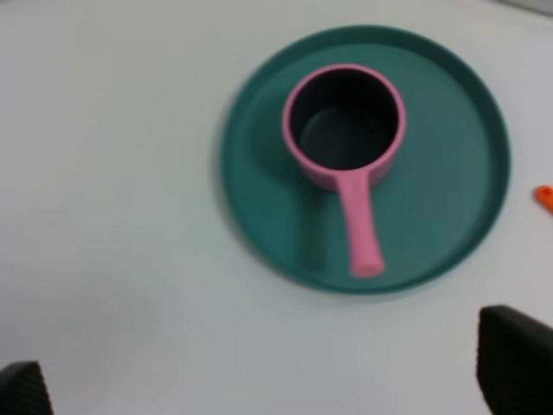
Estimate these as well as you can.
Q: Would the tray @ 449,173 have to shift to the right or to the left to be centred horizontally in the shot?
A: left
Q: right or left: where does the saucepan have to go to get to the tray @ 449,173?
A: right
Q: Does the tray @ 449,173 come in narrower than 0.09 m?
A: no
